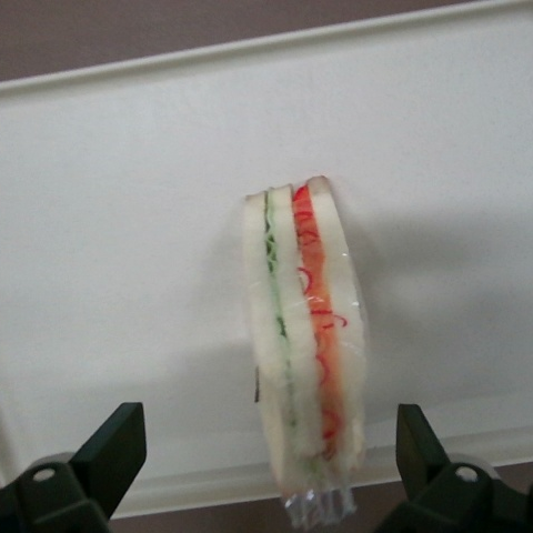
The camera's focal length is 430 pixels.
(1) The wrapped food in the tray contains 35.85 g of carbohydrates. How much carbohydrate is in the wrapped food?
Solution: The wrapped food contains 35.85 g of carbohydrates.
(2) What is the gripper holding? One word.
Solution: Nothing
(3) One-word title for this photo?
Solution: Sandwich
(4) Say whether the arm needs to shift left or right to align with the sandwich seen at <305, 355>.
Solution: right
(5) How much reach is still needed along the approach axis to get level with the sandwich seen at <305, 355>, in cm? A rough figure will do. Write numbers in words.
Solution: two centimetres
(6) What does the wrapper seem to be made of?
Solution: Clear plastic film
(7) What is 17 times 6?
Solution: 17 times 6 is 102.
